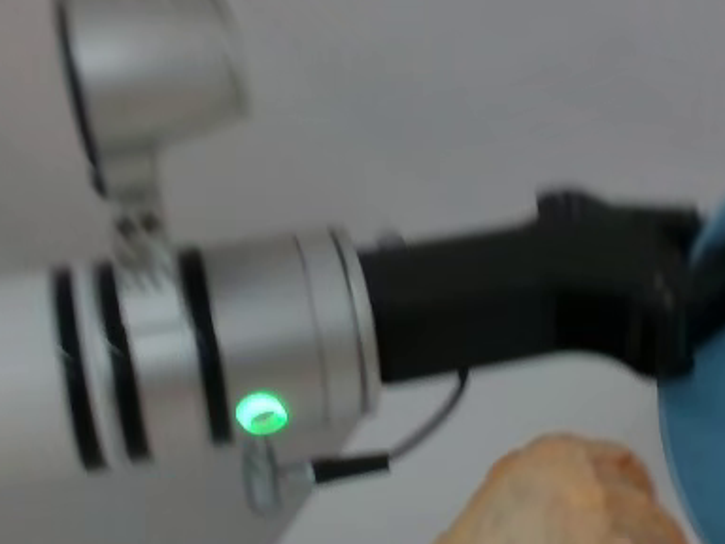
range the spot at pixel (622, 386) to the spot at pixel (527, 76) (millimeters) = 222
distance camera to the spot at pixel (599, 57) (millimeters) = 482
the spot at pixel (622, 386) distance to camera (millimeters) = 656
depth of the spot at pixel (527, 76) (millimeters) = 515
camera-to-spot at pixel (610, 33) distance (millimeters) = 466
